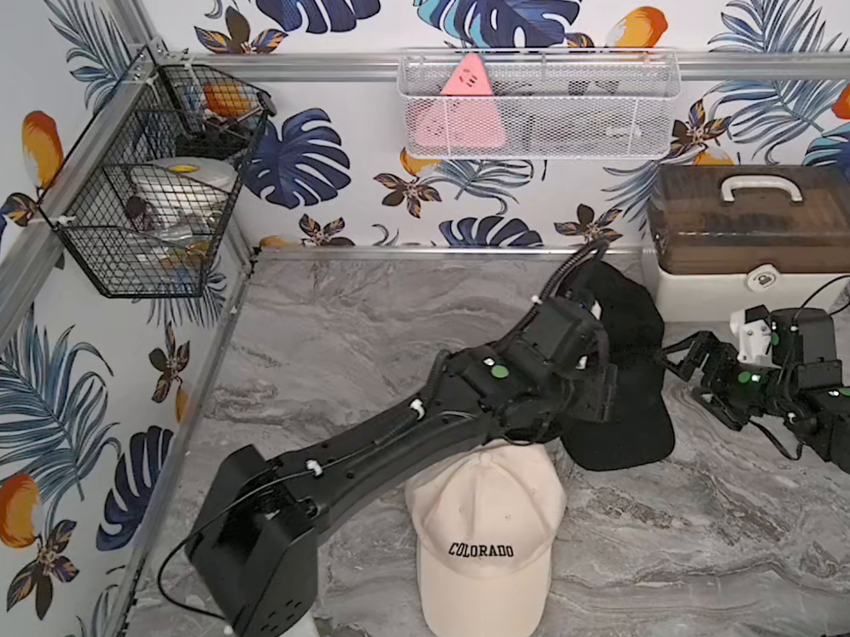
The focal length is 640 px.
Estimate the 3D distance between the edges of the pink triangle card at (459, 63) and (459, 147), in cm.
11.6
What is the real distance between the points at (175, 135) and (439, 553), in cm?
73.2
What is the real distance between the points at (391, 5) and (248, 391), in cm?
63.3
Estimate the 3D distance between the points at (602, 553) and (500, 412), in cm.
41.1
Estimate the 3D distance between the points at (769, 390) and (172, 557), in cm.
60.6
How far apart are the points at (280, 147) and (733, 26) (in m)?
0.746
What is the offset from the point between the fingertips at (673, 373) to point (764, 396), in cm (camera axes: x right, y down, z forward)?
7.1, 1.5, -13.5
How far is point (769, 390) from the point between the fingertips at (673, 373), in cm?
16.2
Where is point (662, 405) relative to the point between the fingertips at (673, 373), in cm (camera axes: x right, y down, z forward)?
2.0, 6.3, 15.3
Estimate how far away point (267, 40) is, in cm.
93.8
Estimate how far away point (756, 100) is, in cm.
101.7
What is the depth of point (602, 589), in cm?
84.9
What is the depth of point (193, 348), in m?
1.097
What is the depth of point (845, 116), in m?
1.037
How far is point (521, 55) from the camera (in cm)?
95.5
